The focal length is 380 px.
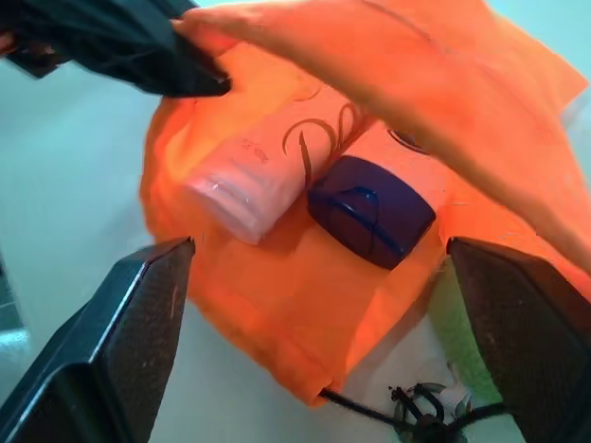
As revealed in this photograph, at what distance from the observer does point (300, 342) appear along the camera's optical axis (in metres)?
0.14

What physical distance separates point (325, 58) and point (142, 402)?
0.242ft

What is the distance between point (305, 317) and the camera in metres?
0.14

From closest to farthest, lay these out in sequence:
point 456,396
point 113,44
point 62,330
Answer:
point 62,330 → point 113,44 → point 456,396

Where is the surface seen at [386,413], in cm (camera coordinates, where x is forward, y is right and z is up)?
(13.3, 3.3, -6.9)

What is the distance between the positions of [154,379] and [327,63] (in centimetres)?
7.0

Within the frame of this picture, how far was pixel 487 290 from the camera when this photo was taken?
83mm

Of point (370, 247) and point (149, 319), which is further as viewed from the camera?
point (370, 247)

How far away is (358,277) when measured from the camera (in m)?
0.15

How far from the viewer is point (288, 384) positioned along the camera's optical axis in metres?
0.13

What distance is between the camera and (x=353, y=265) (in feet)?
0.51

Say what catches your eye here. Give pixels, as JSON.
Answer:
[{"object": "white tube", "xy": [260, 168]}, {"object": "black cord", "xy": [428, 428]}]

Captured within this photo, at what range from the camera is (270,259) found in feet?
0.51

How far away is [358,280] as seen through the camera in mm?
151

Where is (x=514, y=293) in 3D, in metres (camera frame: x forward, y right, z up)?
(0.072, 0.043, -0.014)

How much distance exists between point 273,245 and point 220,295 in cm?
3.1

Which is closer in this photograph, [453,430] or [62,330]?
[62,330]

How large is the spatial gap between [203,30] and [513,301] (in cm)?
9.3
